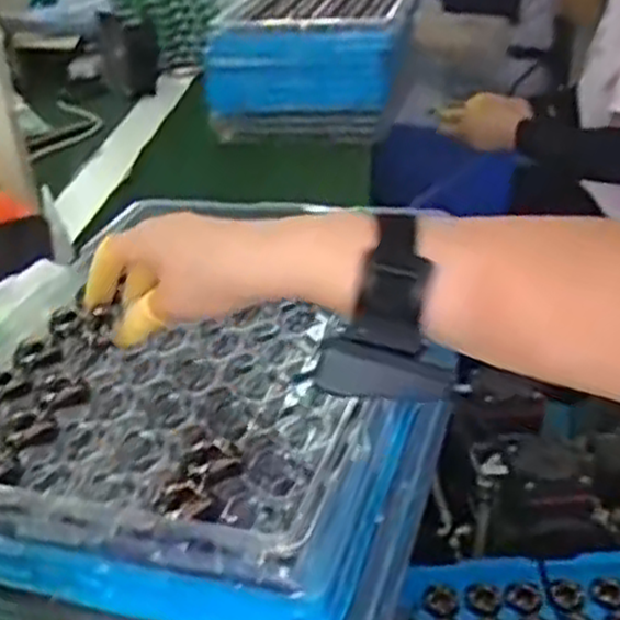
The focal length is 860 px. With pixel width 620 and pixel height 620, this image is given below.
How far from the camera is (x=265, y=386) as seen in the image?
53.3 centimetres

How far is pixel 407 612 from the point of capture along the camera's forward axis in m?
0.804

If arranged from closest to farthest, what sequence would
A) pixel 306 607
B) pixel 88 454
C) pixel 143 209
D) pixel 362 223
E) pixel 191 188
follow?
pixel 306 607 → pixel 362 223 → pixel 88 454 → pixel 143 209 → pixel 191 188

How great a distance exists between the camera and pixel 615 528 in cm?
109.4

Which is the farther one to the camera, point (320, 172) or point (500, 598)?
point (320, 172)

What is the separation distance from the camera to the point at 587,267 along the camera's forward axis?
405mm

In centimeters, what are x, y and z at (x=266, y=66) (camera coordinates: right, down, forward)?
(-6.3, -34.3, 122.7)

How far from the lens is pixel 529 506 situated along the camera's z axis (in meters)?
0.926

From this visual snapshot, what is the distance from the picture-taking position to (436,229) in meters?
0.427

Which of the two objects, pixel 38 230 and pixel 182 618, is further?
pixel 38 230

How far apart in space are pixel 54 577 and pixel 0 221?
0.466 meters

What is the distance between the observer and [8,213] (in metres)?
0.820

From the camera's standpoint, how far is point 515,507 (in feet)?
3.048

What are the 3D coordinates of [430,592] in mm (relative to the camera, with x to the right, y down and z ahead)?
(114, 267, 821)

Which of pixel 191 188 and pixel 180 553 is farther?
pixel 191 188

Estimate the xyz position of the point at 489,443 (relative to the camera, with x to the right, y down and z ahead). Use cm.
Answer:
(21.8, 16.3, 106.5)

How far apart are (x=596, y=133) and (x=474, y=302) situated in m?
0.910

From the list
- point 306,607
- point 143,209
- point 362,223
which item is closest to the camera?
point 306,607

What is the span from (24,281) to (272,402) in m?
0.287

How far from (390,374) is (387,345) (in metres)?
0.016

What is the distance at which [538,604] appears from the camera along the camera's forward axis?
0.799 m

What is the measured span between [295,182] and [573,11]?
1620mm

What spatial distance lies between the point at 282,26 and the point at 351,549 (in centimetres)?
96.6
